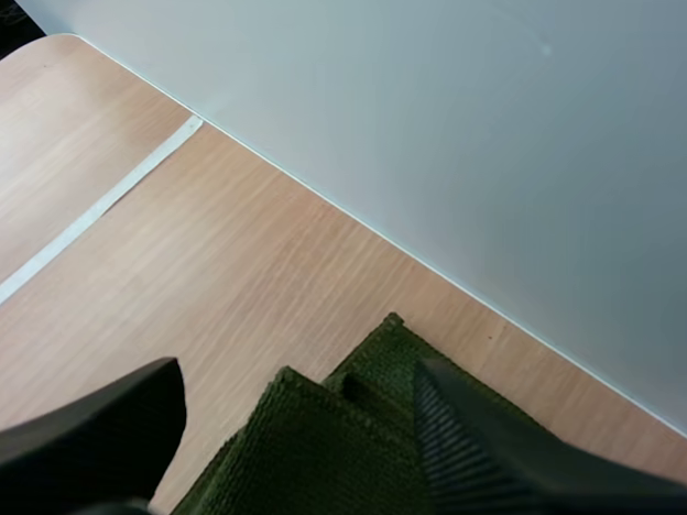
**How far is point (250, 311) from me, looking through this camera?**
18.6 cm

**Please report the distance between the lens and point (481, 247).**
13.4 cm

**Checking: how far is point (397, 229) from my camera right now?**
17.1 cm

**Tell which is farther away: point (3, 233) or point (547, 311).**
point (3, 233)

